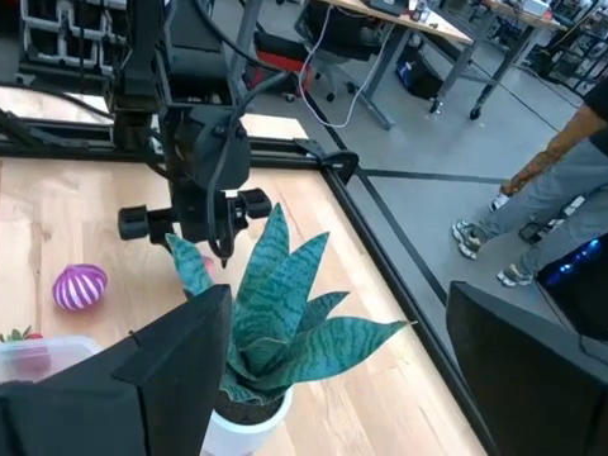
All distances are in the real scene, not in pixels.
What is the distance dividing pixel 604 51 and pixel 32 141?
5.876 m

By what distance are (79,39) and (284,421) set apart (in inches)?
89.37

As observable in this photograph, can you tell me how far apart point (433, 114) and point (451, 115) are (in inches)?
9.66

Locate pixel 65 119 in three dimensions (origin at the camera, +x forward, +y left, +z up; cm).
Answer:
(68.1, 40.4, 18.3)

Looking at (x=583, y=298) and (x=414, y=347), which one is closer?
(x=414, y=347)

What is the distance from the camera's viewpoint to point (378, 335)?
12.26 inches

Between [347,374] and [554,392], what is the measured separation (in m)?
0.494

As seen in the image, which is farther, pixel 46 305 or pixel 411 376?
pixel 411 376

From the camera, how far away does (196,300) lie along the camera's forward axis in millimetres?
92

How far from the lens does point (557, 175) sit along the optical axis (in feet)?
6.365

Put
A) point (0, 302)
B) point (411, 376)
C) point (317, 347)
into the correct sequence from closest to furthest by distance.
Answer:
point (317, 347) < point (0, 302) < point (411, 376)

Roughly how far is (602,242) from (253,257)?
240.7 centimetres

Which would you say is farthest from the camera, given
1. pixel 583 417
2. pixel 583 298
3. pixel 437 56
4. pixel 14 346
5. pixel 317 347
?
pixel 437 56

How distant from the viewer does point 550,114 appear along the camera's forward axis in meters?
4.828

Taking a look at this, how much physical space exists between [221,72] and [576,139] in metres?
2.695

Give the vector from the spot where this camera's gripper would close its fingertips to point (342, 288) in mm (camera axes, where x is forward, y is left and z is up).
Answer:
(529, -50, -75)

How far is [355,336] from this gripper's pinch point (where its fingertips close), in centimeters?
22.5

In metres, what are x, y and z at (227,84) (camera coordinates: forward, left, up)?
(0.445, 0.084, 0.157)

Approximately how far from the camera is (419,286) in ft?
6.679

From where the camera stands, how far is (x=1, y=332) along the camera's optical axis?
16.46 inches

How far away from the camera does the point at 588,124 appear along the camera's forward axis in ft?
7.825

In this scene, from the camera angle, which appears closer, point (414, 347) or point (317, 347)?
point (317, 347)

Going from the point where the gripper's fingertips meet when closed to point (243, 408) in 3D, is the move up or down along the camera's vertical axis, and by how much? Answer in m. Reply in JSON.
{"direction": "down", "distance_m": 0.150}

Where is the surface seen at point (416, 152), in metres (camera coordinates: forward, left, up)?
(3.107, -0.848, 0.571)

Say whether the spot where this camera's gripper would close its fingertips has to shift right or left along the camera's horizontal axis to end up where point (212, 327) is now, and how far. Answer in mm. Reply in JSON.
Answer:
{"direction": "left", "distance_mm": 29}

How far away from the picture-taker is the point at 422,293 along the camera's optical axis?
2005 mm

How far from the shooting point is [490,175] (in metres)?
3.264
